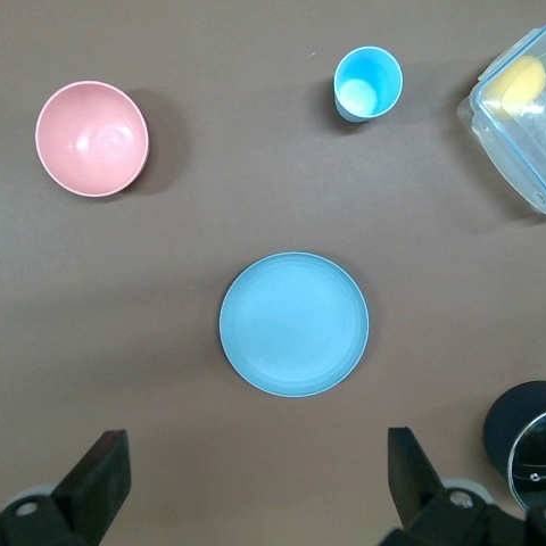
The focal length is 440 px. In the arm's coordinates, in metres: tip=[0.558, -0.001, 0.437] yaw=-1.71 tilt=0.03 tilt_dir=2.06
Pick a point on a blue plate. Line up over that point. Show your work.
Blue plate: at (292, 312)
Where the gripper would land: (286, 276)
Offset right in the image ≈ 0.009 m
Offset up in the image ≈ -0.049 m
Image right, in the arm's axes = (cos(yaw), sin(yaw)) = (cos(-1.71), sin(-1.71)) = (-0.139, -0.990)
Image up, in the arm's axes = (-sin(yaw), cos(yaw)) = (0.990, -0.139)
Move = offset right × image right + offset up × image up = 0.009 × (-0.139, -0.990) + (-0.049) × (0.990, -0.139) = (-0.050, -0.002) m
Target = tip + move = (0.558, -0.001) + (-0.050, -0.002) = (0.508, -0.003) m
Distance to move = √((-0.050)² + (-0.002)²) = 0.050 m
Lined up before the move (within 0.02 m)? 0.050 ≥ 0.02, so no
